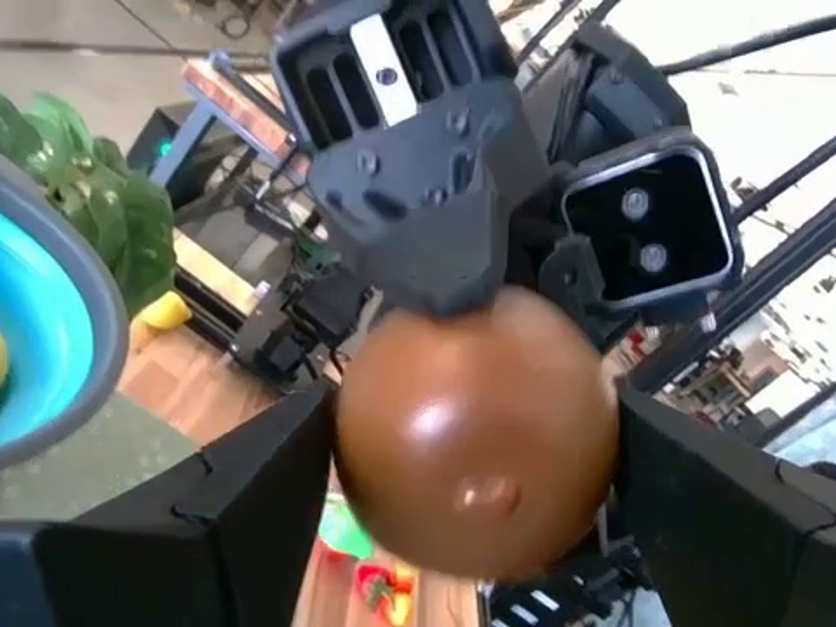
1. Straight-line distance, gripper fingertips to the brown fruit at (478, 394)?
1.1 in
